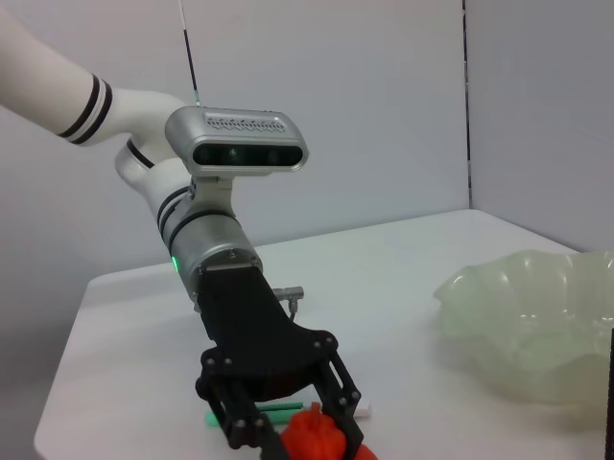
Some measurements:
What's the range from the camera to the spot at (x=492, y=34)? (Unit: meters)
Roughly 0.811 m
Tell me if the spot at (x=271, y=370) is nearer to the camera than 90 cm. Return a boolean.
True
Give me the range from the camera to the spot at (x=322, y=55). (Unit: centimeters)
Roughly 84.1 cm
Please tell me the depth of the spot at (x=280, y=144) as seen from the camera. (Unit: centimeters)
Roughly 38.9 cm
